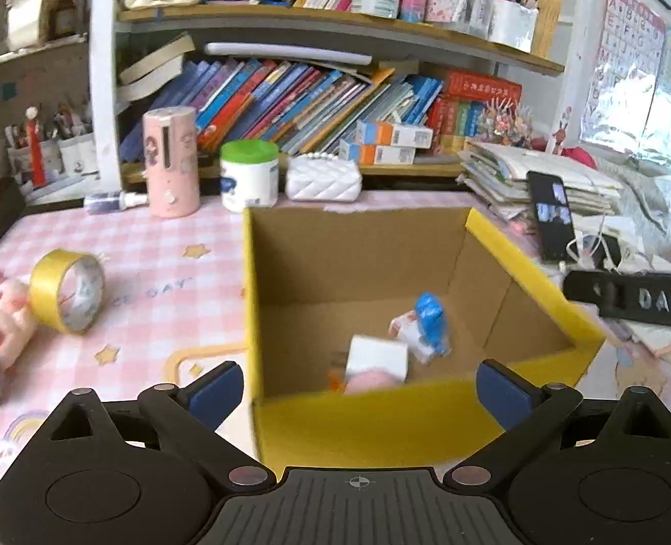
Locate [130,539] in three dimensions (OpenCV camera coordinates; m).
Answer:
(-0.032, 0.040, 0.041)

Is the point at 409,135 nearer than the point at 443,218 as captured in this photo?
No

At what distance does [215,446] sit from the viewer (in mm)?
70

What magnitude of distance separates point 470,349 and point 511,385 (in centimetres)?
28.9

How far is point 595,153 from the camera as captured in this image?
3.726ft

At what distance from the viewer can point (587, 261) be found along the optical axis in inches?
21.27

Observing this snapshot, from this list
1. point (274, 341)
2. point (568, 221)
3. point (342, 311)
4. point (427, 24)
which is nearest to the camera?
point (274, 341)

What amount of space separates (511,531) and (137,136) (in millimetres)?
757

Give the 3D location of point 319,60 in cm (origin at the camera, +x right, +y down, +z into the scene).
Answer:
(-3.5, -39.6, 63.7)

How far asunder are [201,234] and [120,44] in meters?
0.419

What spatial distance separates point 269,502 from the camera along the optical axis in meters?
0.053

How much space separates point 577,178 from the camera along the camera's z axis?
0.585m

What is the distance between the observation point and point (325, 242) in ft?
1.229

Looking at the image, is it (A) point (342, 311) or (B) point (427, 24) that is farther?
(B) point (427, 24)

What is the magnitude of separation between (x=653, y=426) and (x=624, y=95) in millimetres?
1664

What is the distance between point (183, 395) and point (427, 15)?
0.760 meters

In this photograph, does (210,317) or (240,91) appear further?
(240,91)

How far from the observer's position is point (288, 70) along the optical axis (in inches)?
25.01

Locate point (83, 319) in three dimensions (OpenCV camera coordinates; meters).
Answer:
(-0.272, 0.050, 0.344)

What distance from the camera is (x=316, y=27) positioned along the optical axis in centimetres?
59.8

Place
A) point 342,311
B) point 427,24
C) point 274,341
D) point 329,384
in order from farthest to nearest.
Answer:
point 427,24, point 342,311, point 274,341, point 329,384

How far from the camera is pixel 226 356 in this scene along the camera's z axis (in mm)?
343

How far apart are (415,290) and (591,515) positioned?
15.78 inches
